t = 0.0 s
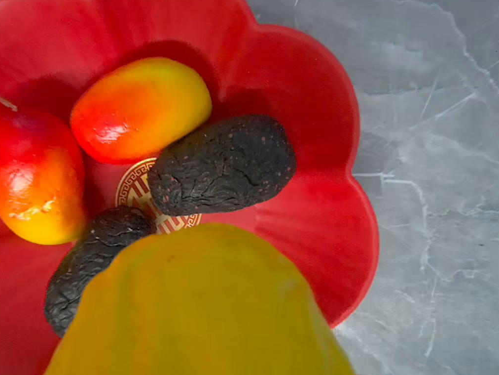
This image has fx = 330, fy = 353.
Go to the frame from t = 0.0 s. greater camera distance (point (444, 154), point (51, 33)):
point (444, 154)
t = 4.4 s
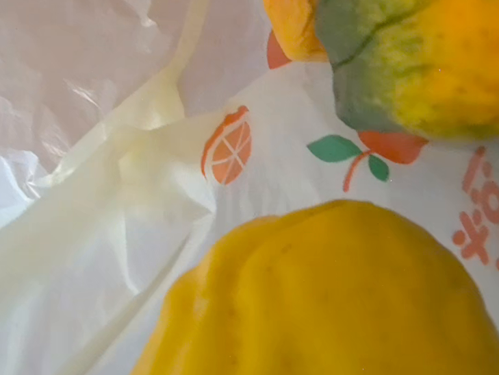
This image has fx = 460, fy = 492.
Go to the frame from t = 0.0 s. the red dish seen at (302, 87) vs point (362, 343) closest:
red dish seen at (302, 87)
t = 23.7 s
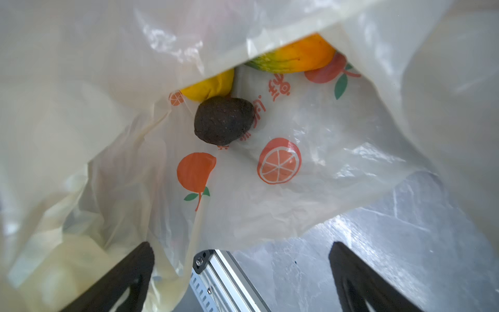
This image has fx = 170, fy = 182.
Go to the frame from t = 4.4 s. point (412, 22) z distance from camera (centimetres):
6.5
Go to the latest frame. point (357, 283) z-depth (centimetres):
7.3
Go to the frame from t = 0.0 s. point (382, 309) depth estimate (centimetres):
25.2
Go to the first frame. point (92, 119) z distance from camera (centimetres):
16.7
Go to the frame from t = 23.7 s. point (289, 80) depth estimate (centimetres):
19.7
